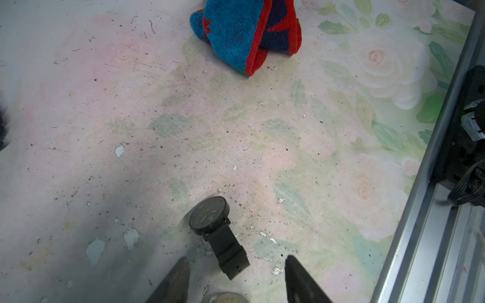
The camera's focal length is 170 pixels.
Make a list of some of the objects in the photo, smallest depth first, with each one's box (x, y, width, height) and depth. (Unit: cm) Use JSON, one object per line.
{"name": "black wristwatch", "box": [189, 196, 61, 84], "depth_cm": 14.6}
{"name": "blue red towel", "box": [190, 0, 111, 76], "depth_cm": 19.8}

